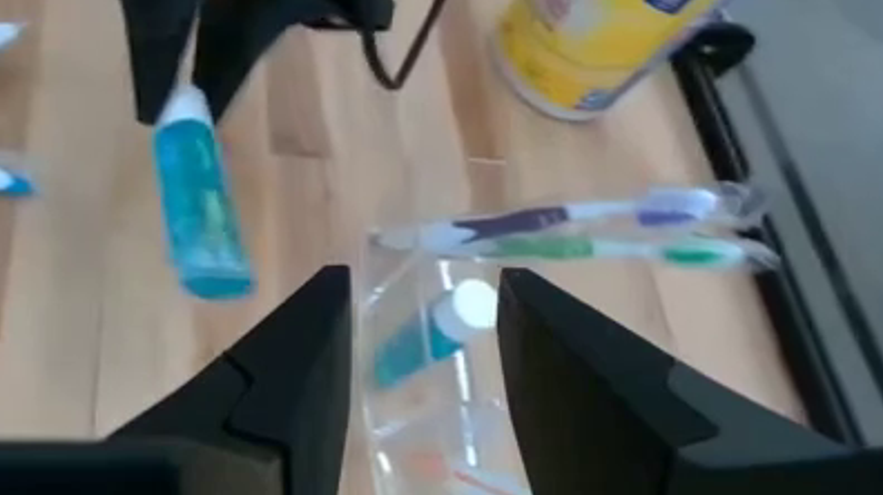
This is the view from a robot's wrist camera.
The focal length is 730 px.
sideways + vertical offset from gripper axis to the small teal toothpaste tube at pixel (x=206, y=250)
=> 6.2 centimetres left / 5.7 centimetres down
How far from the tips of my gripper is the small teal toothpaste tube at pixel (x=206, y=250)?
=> 15.2 centimetres
